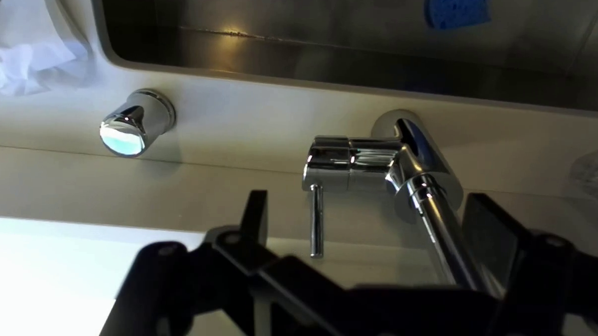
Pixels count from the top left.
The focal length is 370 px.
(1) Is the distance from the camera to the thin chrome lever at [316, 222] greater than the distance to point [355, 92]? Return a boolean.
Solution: False
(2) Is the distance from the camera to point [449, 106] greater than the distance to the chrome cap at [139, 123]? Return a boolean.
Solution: True
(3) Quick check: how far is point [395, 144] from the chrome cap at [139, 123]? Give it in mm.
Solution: Roughly 214 millimetres
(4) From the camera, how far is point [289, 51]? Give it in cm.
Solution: Roughly 45.3 centimetres
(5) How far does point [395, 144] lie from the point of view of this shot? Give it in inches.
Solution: Roughly 11.9 inches
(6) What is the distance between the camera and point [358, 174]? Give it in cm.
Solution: Roughly 30.0 centimetres
